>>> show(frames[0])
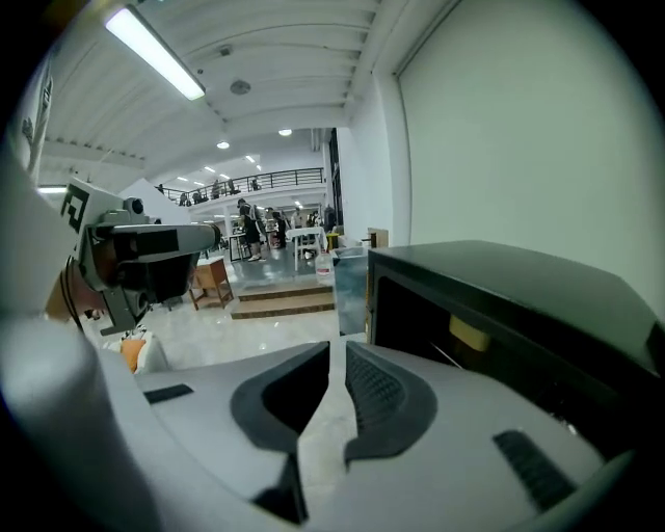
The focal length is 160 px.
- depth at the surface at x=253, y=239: 4.0 m.
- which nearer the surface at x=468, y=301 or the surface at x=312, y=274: The surface at x=468, y=301.
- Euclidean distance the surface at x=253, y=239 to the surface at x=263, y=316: 2.8 m.
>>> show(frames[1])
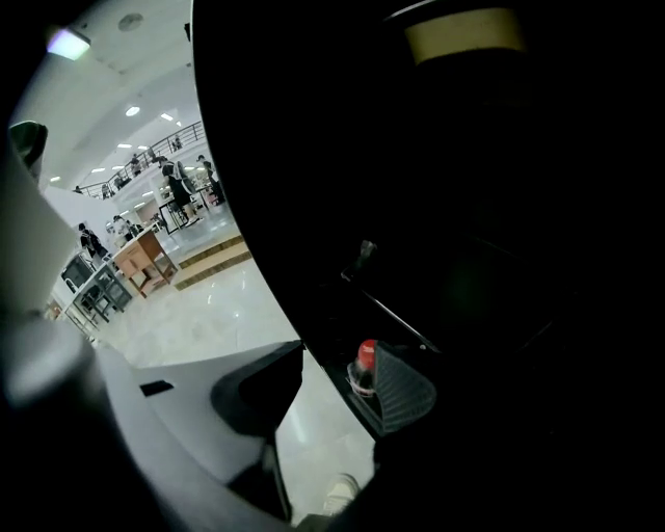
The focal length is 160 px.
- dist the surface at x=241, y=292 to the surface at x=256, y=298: 0.2 m.
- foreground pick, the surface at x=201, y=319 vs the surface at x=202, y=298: The surface at x=201, y=319.
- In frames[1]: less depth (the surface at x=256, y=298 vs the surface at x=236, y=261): The surface at x=256, y=298.
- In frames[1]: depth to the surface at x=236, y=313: 1.1 m.
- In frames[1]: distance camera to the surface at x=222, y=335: 0.9 m.
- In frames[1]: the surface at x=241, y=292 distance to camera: 1.2 m.
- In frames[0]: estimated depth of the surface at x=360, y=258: 1.3 m.
